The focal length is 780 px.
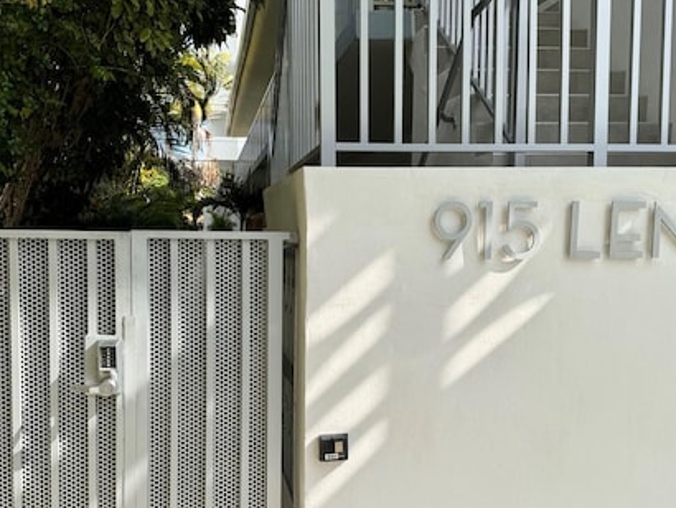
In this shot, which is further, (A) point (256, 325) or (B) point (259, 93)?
(B) point (259, 93)

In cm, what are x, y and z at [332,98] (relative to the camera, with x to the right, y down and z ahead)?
(-3, -71, 359)

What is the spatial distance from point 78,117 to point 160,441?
3.35m

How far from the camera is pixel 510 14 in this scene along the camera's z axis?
5.05 meters

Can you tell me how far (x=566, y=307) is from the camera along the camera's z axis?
141 inches

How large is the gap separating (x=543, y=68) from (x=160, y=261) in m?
3.16

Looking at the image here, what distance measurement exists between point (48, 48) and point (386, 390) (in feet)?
8.88

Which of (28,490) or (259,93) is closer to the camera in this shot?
(28,490)

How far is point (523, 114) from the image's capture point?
3.98 metres

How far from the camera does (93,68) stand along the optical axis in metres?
4.39

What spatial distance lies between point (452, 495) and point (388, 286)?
39.5 inches

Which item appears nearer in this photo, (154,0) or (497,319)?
(497,319)

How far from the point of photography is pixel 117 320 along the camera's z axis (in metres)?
3.35

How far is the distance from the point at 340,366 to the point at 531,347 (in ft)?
2.91

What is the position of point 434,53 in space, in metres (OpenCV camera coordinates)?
(0.45, -0.93, 3.71)

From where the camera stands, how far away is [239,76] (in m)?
14.4

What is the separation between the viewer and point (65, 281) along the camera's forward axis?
131 inches

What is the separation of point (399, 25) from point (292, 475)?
7.13 feet

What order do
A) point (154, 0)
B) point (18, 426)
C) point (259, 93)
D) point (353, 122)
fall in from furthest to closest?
point (259, 93) > point (353, 122) > point (154, 0) > point (18, 426)

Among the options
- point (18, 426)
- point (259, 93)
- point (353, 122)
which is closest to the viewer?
point (18, 426)

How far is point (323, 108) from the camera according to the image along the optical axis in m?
3.59

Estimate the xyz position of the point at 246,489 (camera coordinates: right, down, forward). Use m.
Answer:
(-0.42, 1.07, 3.49)

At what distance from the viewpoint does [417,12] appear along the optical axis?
532cm
